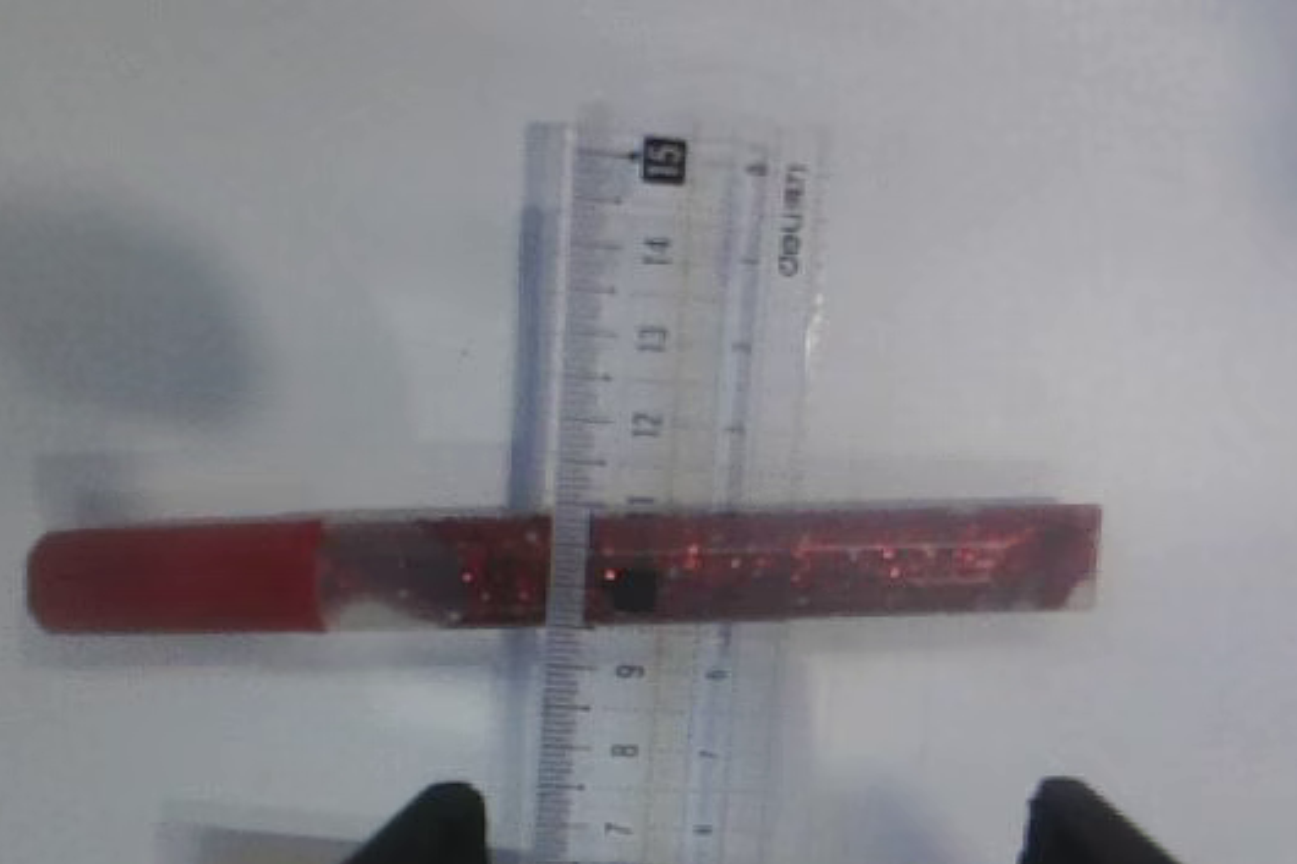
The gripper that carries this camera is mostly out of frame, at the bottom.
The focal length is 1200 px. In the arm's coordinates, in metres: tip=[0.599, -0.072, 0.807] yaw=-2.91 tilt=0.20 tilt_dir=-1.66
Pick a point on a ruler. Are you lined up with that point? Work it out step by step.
Ruler: pixel (674, 280)
Where the gripper would land: (732, 727)
Gap right in the image ≈ -0.007 m
Gap up in the image ≈ 0.058 m
Image right, in the arm's axes = (cos(yaw), sin(yaw)) = (cos(-2.91), sin(-2.91)) = (-0.973, -0.230)
Image up, in the arm's axes = (-sin(yaw), cos(yaw)) = (0.230, -0.973)
Move = gap right * image right + gap up * image up = -0.007 * (-0.973, -0.230) + 0.058 * (0.230, -0.973) = (0.020, -0.055) m
Goal = tip + move = (0.599, -0.072) + (0.020, -0.055) = (0.619, -0.127) m
Distance to move = sqrt(0.020^2 + (-0.055)^2) = 0.059 m
Lined up (within 0.02 m)? 0.059 >= 0.02, so no
